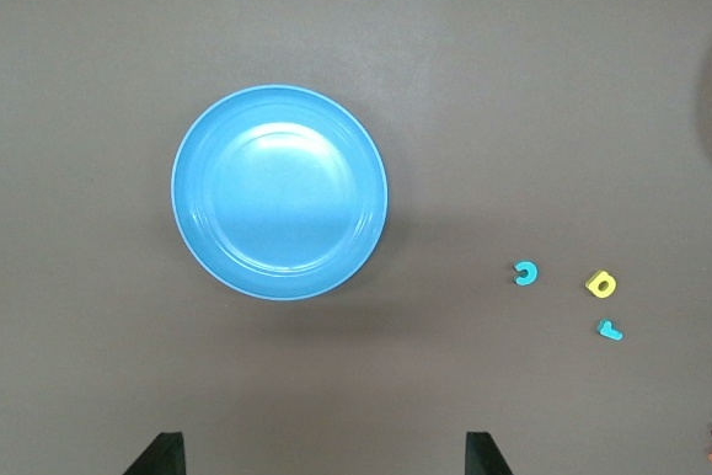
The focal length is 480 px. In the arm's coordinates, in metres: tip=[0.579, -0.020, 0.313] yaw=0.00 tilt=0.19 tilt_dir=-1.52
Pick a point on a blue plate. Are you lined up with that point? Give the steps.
Blue plate: at (280, 195)
Spot straight below the gripper: (342, 237)
Offset right in the image ≈ -0.059 m
Offset up in the image ≈ 0.042 m
Image right, in the arm's axes = (cos(yaw), sin(yaw)) = (cos(0.00), sin(0.00)) = (1.000, 0.000)
Image up, in the arm's axes = (-sin(yaw), cos(yaw)) = (0.000, 1.000)
Move = offset right × image right + offset up × image up = -0.059 × (1.000, 0.000) + 0.042 × (0.000, 1.000) = (-0.059, 0.042) m
Goal = tip + move = (0.579, -0.020) + (-0.059, 0.042) = (0.520, 0.022) m
Distance to move = √((-0.059)² + 0.042²) = 0.072 m
Lined up (within 0.02 m)? 0.072 ≥ 0.02, so no
